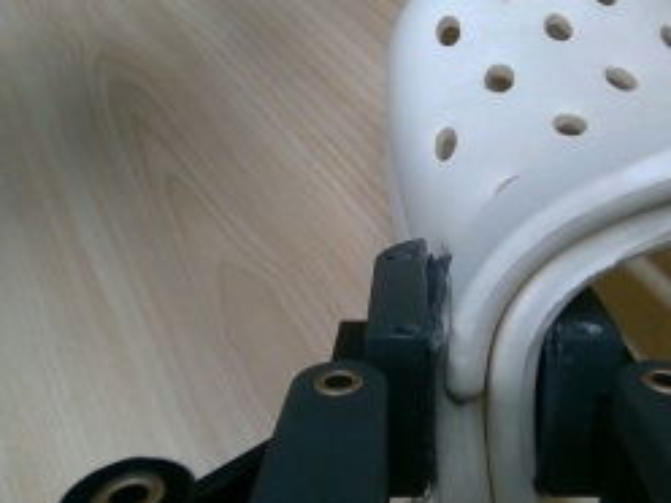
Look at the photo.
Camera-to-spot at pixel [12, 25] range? 39.5 cm
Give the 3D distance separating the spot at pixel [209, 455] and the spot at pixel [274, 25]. 20.1 cm
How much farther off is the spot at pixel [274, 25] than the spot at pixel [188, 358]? 7.4 cm
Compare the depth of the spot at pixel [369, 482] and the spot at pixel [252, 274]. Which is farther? the spot at pixel [252, 274]
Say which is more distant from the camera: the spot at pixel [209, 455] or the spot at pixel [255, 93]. the spot at pixel [255, 93]
